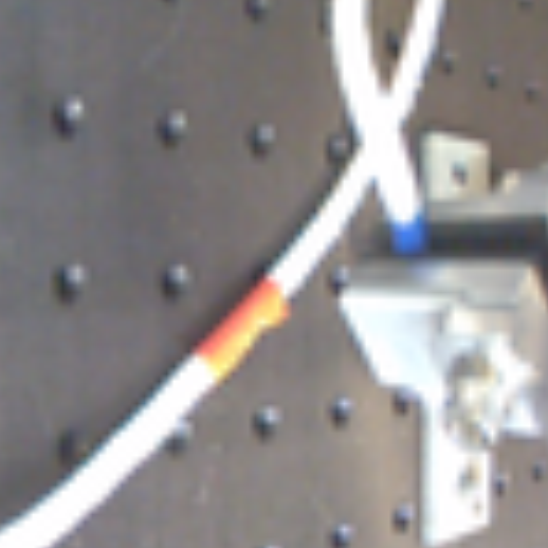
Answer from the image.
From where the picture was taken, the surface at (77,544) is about 6.0 inches away.
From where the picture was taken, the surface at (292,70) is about 7.7 inches away.
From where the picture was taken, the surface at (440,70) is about 9.3 inches away.
